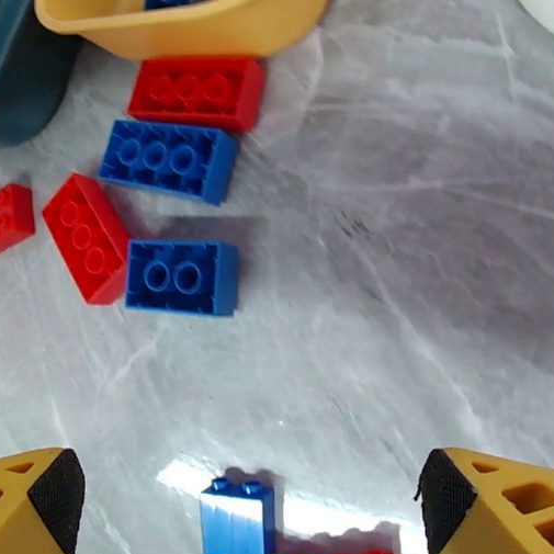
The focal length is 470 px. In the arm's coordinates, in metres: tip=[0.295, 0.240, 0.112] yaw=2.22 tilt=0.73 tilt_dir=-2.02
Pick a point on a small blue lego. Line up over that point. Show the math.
Small blue lego: pixel (239, 521)
Going straight down, the gripper lands at: (348, 398)
Error right in the picture ≈ -0.044 m
Error up in the picture ≈ -0.058 m
Picture right, in the arm's axes = (cos(yaw), sin(yaw)) = (cos(2.22), sin(2.22)) = (-0.605, 0.797)
Picture up, in the arm's axes = (-sin(yaw), cos(yaw)) = (-0.797, -0.605)
Move = error right × picture right + error up × picture up = -0.044 × (-0.605, 0.797) + (-0.058) × (-0.797, -0.605) = (0.073, 0.000) m
New position = tip + move = (0.295, 0.240) + (0.073, 0.000) = (0.368, 0.240) m
Distance to move = √(0.073² + 0.000²) = 0.073 m
Lined up to begin with (within 0.02 m)? 0.073 ≥ 0.02, so no
